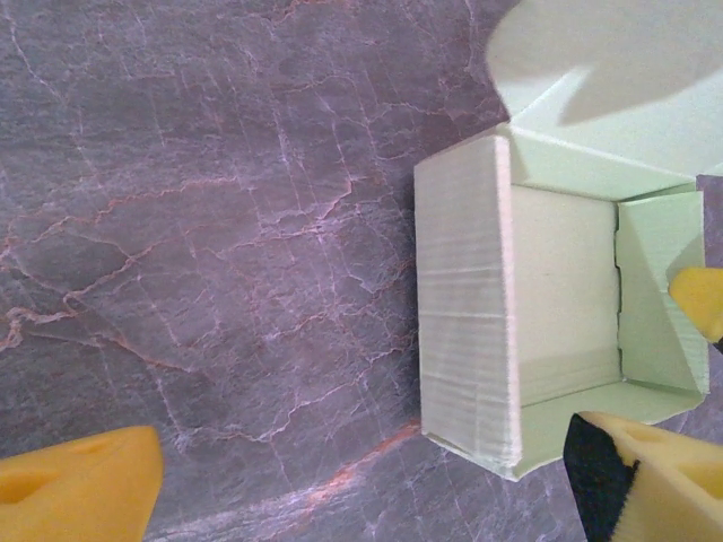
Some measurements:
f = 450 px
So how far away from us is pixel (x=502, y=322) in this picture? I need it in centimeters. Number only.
12.9
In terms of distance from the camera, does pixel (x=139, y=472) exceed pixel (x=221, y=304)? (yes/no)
no
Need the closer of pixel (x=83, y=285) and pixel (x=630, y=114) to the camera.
pixel (x=83, y=285)
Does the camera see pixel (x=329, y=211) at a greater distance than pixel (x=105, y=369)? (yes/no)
yes
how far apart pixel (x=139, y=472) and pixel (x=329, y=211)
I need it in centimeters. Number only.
9.8
